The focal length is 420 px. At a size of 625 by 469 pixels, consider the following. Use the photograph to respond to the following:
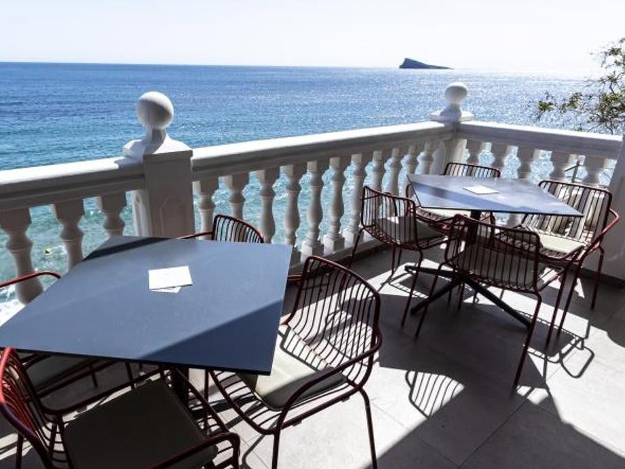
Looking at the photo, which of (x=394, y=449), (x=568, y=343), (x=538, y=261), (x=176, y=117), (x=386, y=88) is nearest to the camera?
(x=394, y=449)

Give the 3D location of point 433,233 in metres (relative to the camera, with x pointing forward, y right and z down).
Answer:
(3.05, 0.85, -0.01)

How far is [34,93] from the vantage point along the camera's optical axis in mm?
43435

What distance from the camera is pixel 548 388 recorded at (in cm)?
229

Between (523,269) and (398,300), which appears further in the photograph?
(398,300)

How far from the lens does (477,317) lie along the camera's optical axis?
2.92m

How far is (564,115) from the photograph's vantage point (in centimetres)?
1001

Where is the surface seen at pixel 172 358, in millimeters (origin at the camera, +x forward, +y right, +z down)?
(1091, -368, 324)

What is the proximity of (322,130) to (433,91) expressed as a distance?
40.8 metres

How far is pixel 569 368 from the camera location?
246 cm

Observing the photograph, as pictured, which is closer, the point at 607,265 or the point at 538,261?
the point at 538,261

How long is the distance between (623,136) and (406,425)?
105 inches

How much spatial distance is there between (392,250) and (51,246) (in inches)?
376

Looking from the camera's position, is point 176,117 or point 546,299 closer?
point 546,299

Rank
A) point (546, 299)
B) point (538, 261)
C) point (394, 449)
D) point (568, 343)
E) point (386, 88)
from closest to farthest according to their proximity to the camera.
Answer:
point (394, 449) < point (538, 261) < point (568, 343) < point (546, 299) < point (386, 88)

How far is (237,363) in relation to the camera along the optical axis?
3.62 ft

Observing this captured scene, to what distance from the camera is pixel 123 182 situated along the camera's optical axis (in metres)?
2.00

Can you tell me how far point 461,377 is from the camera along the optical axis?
232 cm

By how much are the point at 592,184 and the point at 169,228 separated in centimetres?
324

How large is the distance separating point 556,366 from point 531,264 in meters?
0.59

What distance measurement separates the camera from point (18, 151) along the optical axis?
79.0 ft

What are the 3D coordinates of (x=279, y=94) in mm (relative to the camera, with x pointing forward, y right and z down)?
(56054, -4385, -18642)

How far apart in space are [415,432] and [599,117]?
9.58 m
